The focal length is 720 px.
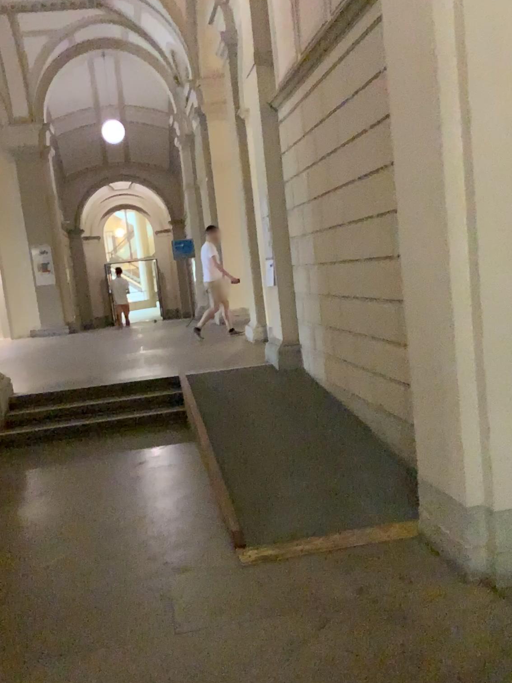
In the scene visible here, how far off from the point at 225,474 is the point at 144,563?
1073 mm

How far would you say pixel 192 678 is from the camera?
8.62 ft

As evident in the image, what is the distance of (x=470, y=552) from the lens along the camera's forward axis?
3200mm

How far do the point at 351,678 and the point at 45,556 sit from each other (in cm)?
210

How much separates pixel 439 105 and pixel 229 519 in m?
2.48

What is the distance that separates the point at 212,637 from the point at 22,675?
75 cm

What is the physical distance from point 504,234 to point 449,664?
5.58 feet

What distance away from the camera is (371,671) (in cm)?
255

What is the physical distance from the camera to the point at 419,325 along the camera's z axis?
11.5 ft

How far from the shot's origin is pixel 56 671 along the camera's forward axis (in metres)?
2.77

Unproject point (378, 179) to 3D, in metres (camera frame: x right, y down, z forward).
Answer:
(0.80, -1.06, 4.77)

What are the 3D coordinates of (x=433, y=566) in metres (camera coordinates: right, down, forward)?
(0.83, 1.06, 3.37)

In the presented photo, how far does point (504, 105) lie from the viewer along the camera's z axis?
2936 mm

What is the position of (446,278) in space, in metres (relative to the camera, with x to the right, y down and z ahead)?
(0.82, -0.27, 3.13)

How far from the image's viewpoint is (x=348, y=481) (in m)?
4.53

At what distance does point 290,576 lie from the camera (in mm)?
3417

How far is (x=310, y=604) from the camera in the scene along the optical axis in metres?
3.12
